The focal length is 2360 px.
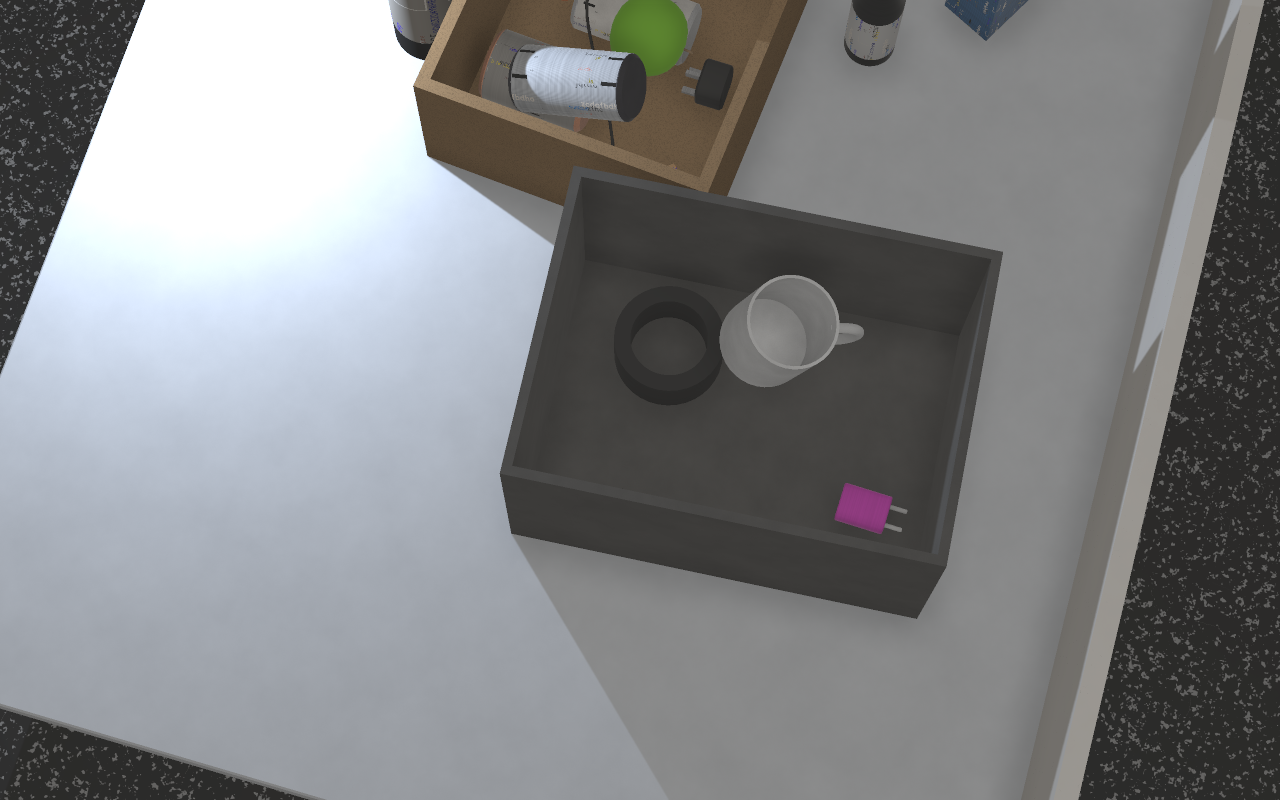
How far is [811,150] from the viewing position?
2412 millimetres

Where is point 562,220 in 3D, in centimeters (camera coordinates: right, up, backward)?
(-7.1, 16.4, -215.2)

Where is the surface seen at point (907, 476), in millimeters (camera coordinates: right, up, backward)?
(261, -75, -2308)

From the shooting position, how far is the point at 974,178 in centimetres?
240.4

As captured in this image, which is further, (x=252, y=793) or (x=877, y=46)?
(x=252, y=793)

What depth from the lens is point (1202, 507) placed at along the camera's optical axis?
3219mm

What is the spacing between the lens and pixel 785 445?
231.6 centimetres

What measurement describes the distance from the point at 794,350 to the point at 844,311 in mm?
82

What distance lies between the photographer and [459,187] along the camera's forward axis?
239.8 cm

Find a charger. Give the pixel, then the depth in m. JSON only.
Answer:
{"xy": [710, 83], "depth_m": 2.388}

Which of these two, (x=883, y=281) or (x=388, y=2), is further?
(x=388, y=2)

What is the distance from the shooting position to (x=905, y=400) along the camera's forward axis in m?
2.33

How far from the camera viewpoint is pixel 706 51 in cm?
244.1

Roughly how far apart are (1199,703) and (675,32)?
1330mm

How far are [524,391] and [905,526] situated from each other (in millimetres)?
428

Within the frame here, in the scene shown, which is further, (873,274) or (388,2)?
(388,2)

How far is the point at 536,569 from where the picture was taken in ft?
7.49

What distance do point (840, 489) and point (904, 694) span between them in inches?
8.22
